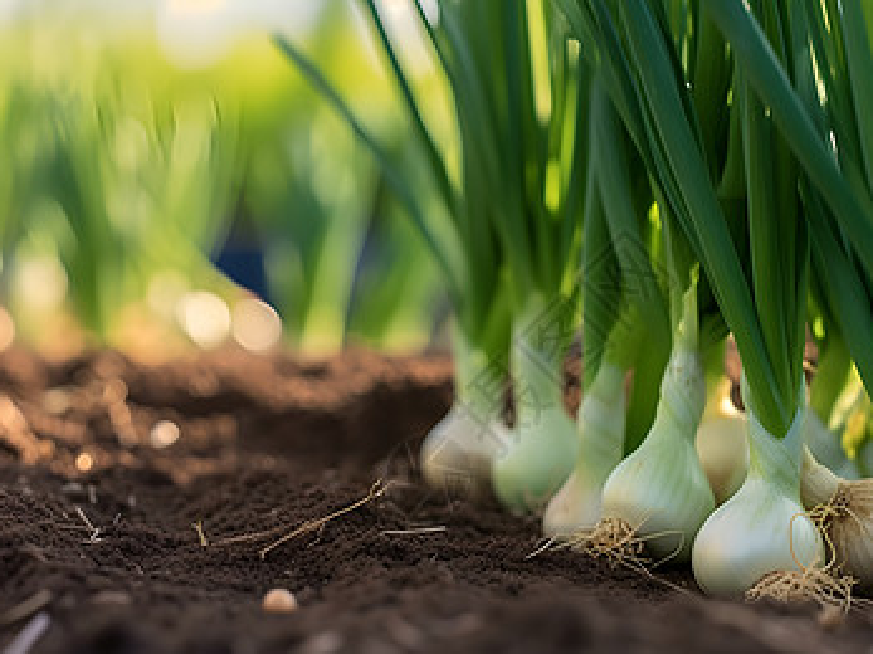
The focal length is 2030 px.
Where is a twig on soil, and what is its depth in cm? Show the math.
Location: (323, 521)
Endpoints: (260, 554), (383, 486)
Apparent span = √((383 − 260)² + (554 − 486)²) = 141 px
Real span ≈ 5.6 cm
Depth = focal length × real span ÷ apparent span = 2030 × 5.6 ÷ 141 = 80.6 cm
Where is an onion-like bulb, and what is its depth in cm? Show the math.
Location: (662, 471)
Endpoints: (645, 549), (693, 313)
Apparent span = √((693 − 645)² + (549 − 313)²) = 241 px
Real span ≈ 9.0 cm
Depth = focal length × real span ÷ apparent span = 2030 × 9.0 ÷ 241 = 75.8 cm
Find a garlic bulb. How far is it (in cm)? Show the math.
Location: (592, 456)
Endpoints: (567, 537), (617, 365)
Apparent span = √((617 − 567)² + (537 − 365)²) = 179 px
Real span ≈ 7.1 cm
Depth = focal length × real span ÷ apparent span = 2030 × 7.1 ÷ 179 = 80.5 cm
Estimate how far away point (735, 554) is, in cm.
71.3
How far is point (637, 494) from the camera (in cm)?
75.3
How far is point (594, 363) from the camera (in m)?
0.820
